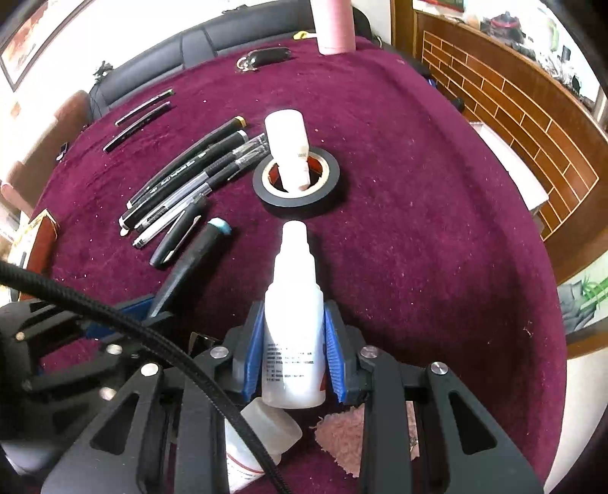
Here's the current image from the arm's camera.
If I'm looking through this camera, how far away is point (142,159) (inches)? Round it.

9 in

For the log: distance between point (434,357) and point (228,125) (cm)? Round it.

26 cm

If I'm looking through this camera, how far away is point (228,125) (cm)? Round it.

21 cm

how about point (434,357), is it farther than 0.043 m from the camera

yep

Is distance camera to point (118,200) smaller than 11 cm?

nope

